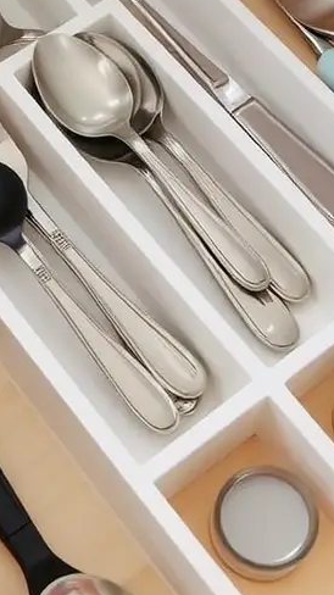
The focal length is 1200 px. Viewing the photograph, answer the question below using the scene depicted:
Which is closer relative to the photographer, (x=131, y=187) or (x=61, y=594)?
(x=61, y=594)

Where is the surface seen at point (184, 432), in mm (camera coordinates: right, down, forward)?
(10, 73, 665)

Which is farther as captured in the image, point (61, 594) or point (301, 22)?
point (301, 22)

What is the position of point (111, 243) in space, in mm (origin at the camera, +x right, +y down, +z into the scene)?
(-33, -32, 712)

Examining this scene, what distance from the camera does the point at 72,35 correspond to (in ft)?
2.44

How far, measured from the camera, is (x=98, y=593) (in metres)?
0.62

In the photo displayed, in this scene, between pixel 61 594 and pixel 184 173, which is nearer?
pixel 61 594

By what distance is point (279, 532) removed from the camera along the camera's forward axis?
65 cm

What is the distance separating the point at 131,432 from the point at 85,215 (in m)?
0.14

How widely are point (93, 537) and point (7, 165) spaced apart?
221 millimetres

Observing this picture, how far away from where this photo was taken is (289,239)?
2.36 feet

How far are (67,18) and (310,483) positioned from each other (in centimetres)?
33

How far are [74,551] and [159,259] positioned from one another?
0.16 meters

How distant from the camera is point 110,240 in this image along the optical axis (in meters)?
0.71

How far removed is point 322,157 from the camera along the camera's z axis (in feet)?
2.42

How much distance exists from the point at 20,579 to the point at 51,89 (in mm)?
289

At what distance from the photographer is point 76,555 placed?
2.14ft

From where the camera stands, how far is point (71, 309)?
68 centimetres

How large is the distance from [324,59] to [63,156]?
18 centimetres

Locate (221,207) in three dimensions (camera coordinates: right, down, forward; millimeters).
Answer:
(33, -54, 722)

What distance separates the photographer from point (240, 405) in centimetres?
65
